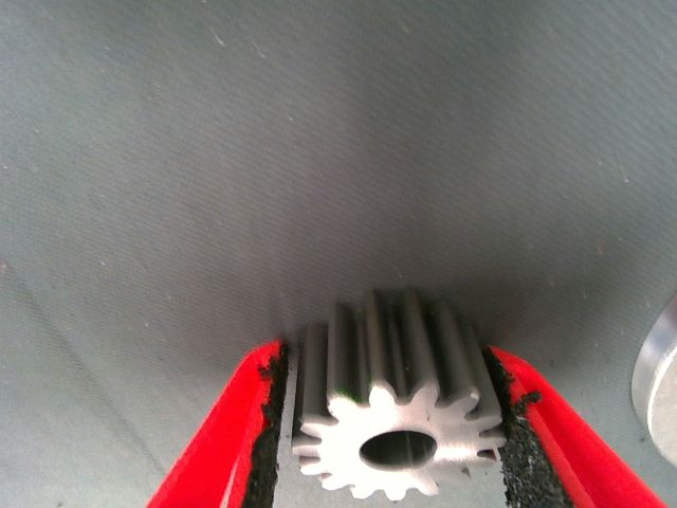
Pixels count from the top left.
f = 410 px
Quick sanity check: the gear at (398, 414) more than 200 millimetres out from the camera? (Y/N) N
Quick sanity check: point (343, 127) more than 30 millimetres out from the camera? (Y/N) Y
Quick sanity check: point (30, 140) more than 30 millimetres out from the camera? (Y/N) Y
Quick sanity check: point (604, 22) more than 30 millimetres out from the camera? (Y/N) Y
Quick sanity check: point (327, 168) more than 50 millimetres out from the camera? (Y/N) Y
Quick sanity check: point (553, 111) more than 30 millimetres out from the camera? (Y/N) Y
